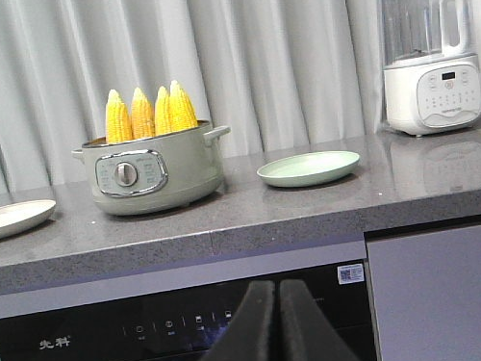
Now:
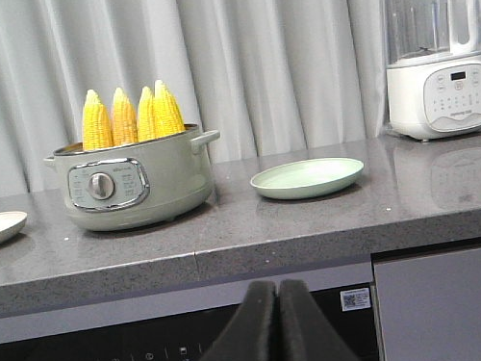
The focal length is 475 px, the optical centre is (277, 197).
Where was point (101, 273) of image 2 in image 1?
[128, 249]
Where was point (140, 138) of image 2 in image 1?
[158, 132]
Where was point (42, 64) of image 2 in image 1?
[64, 65]
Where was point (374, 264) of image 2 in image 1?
[367, 242]
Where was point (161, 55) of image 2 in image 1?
[173, 57]
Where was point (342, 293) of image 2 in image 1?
[339, 268]
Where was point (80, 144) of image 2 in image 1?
[104, 138]
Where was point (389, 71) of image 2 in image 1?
[385, 72]
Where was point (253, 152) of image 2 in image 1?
[259, 147]
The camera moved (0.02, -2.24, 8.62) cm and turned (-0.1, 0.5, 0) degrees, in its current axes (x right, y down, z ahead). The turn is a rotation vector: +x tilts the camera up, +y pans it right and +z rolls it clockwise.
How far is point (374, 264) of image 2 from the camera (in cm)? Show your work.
Same point in image 1: (367, 242)
Lens distortion: small
Corrected for the turn = (367, 242) rotated by (0.1, -0.5, 0) degrees = (363, 241)
Shift in y = 241 − 264 = -23 px
Pixels from centre = 241 − 197 = 44 px
Depth = (focal length × move down − pixels from centre × move ahead) ÷ shift = (475 × (-2.24) − 44 × 8.62) ÷ (-23) = (-1064 − 379.28) ÷ (-23) = -1443.28 ÷ (-23) = 62.8 cm
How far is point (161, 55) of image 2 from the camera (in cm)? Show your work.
Same point in image 1: (173, 57)
Lens distortion: small
Corrected for the turn = (173, 57) rotated by (0.1, -0.5, 0) degrees = (169, 56)
Shift in x = 169 − 161 = 8 px, too small to triangulate
Depth by eye ≈ 116.2 cm
